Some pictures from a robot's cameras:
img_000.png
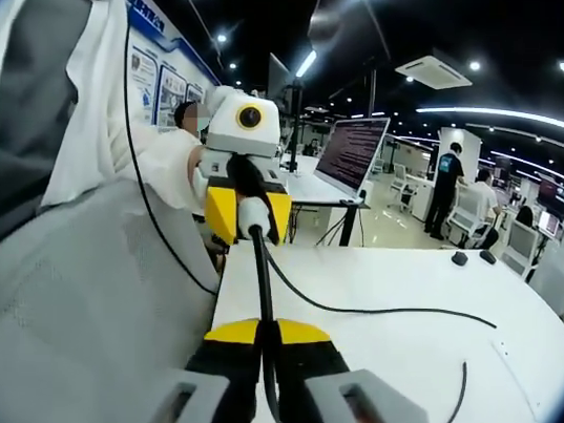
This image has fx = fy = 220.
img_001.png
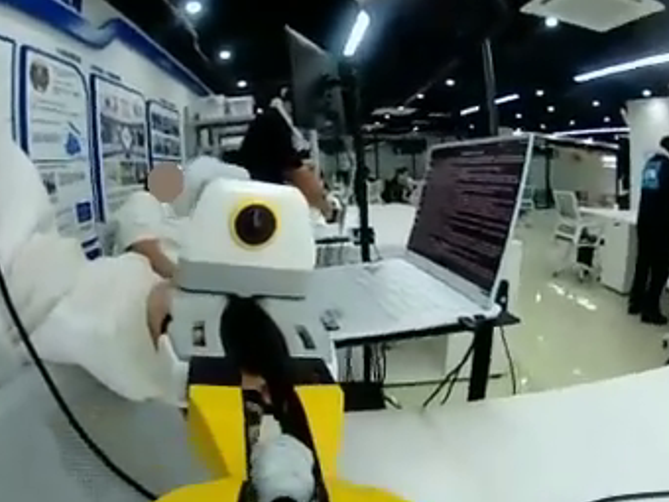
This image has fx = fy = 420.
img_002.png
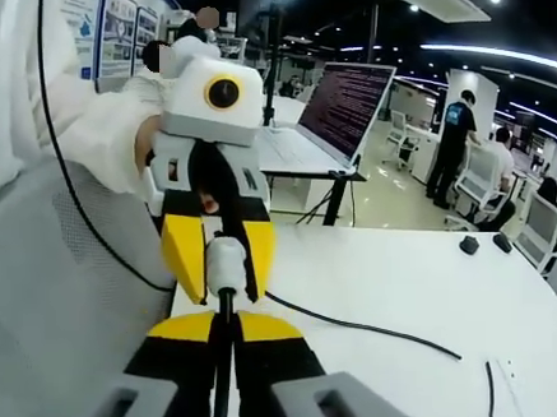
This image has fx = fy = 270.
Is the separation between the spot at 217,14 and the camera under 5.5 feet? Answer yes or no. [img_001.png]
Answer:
No
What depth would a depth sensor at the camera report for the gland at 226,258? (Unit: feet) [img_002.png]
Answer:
0.4
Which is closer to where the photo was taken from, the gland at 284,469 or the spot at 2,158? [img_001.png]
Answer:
gland at 284,469
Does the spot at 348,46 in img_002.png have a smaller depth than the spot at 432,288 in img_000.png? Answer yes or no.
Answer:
No
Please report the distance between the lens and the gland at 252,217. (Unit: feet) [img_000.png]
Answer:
0.5
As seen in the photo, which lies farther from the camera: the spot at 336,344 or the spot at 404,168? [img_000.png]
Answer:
spot at 404,168
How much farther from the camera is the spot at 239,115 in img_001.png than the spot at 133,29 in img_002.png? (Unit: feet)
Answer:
5.6
